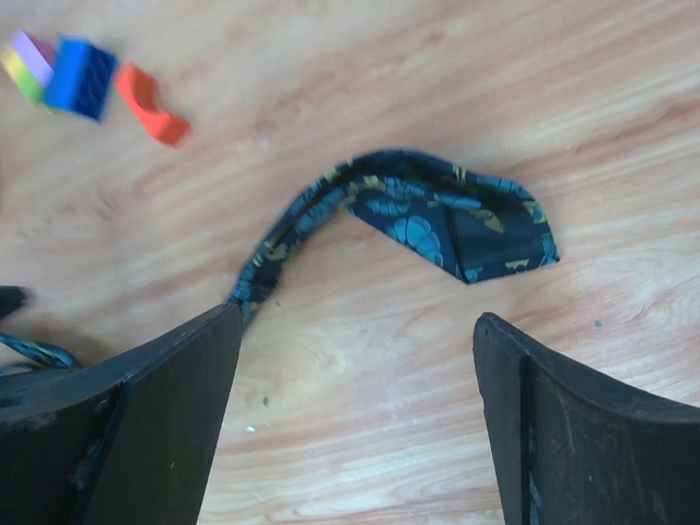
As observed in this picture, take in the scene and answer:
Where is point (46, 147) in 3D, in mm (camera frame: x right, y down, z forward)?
(-304, -116, 482)

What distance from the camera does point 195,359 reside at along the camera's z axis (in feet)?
0.38

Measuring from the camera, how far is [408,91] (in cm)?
32.9

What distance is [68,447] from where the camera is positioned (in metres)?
0.07

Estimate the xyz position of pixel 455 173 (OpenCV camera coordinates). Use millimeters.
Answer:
(61, -52, 268)

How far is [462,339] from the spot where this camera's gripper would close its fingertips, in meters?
0.17

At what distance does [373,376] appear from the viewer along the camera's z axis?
0.32 m

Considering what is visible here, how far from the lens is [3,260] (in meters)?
0.49

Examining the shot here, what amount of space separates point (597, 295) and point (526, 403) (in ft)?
0.68

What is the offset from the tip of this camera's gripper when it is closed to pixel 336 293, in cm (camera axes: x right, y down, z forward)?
(-1.1, 0.5, 18.8)

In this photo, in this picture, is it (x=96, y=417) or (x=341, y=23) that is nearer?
(x=96, y=417)

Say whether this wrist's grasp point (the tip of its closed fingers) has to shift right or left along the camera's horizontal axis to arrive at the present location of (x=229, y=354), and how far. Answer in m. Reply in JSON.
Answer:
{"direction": "left", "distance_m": 0.037}

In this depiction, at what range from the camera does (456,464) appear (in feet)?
0.96

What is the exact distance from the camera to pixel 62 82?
1.413 ft

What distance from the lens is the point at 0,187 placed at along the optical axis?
505 millimetres

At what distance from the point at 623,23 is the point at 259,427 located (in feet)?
1.20

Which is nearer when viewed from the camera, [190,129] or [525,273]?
[525,273]

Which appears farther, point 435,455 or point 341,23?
point 341,23

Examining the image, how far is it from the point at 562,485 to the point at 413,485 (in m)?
0.25

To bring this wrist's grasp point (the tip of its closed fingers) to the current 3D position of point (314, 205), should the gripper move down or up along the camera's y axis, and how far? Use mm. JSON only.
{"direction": "up", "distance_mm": 56}

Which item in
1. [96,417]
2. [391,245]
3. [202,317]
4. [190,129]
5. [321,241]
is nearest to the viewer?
[96,417]

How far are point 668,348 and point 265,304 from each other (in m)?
0.27

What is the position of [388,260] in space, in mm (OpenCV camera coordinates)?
(27, -1, 324)

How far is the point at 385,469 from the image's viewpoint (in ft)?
1.02

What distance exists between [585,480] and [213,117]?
0.39 metres

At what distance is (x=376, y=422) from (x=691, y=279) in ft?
0.69

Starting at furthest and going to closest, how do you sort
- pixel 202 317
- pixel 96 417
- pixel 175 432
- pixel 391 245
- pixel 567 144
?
pixel 391 245 → pixel 567 144 → pixel 202 317 → pixel 175 432 → pixel 96 417
